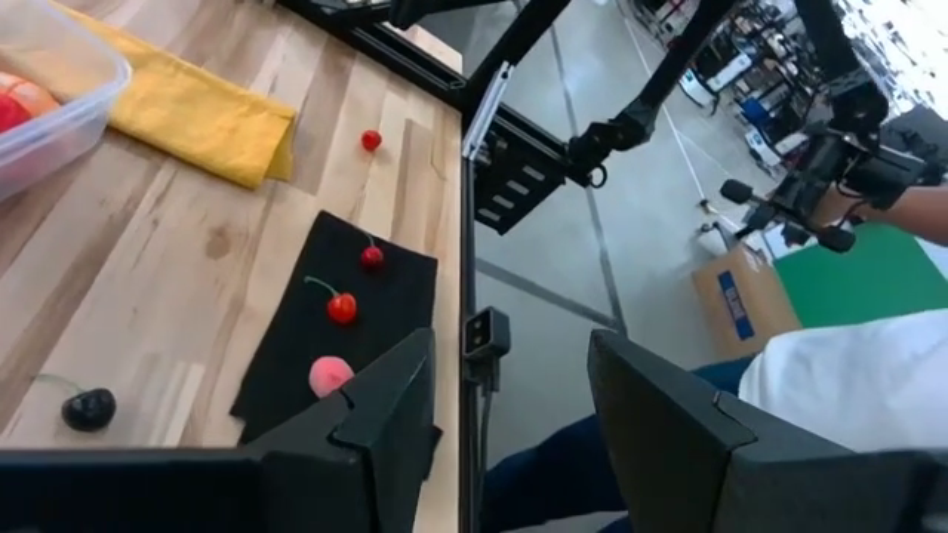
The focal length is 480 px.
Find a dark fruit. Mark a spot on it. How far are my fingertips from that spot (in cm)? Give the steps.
Where the fingertips would meet: pixel (521, 354), depth ≈ 11.0 cm
Dark fruit: pixel (91, 406), depth ≈ 29.0 cm
Forward = object depth - fingertip depth = 29.0 - 11.0 = 18.0 cm
Right of the fingertips ≈ -24.5 cm
Down from the fingertips ≈ 6.4 cm
Straight-line distance = √(forward² + right² + down²) = √(18.0² + (-24.5)² + 6.4²) = 31.1 cm
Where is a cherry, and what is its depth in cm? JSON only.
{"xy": [341, 308], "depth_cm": 42.8}
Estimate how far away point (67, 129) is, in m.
0.320
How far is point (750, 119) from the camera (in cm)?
580.7
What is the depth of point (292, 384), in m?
0.382
